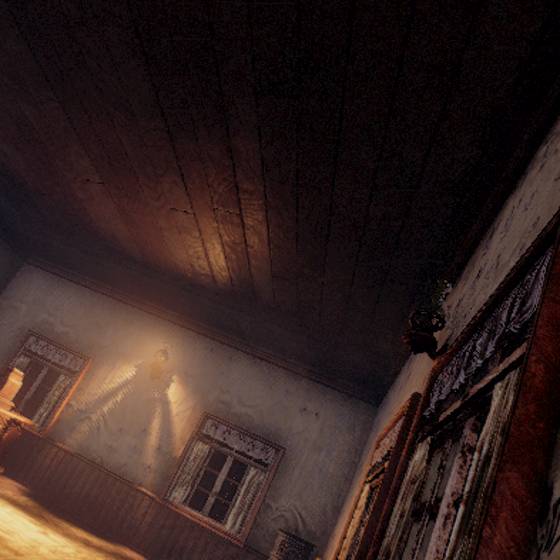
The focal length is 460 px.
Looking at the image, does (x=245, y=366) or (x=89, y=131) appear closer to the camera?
(x=89, y=131)

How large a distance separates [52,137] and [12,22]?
1435 millimetres

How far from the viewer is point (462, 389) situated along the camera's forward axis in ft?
7.40

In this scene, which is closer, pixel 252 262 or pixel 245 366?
pixel 252 262

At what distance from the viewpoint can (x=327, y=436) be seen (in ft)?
24.6

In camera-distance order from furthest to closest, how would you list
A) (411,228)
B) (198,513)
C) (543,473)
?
(198,513) > (411,228) > (543,473)

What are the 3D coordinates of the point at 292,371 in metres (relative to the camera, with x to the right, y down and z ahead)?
(0.21, 1.64, 8.03)

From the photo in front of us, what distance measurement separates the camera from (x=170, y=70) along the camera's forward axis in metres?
3.76

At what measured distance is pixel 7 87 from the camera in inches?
190

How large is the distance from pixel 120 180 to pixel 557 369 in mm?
5213

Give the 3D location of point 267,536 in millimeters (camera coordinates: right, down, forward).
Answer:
(-202, 3999, 6723)

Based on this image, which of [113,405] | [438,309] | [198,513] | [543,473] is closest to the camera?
[543,473]

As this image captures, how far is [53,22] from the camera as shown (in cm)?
383

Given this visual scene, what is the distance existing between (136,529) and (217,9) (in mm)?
7035

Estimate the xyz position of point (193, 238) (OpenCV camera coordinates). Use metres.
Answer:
(-1.14, -0.52, 5.91)

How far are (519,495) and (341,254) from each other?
3.94 metres

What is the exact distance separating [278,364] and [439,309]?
160 inches

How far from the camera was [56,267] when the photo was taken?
9330mm

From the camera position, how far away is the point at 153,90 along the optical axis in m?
4.01

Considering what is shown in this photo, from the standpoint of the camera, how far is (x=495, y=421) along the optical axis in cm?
136

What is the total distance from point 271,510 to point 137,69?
6.28 meters

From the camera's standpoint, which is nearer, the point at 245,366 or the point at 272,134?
the point at 272,134

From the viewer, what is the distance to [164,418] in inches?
304
